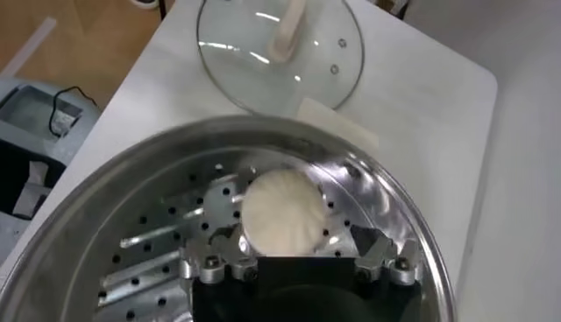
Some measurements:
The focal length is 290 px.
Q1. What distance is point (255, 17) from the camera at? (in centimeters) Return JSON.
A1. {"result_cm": 48.9}

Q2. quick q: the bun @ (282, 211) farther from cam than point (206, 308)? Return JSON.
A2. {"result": true}

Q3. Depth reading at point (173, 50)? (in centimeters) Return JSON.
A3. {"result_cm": 44.8}

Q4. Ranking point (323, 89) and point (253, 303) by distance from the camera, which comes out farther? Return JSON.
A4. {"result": "point (323, 89)"}

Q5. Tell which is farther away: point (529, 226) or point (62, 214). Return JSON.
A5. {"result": "point (529, 226)"}

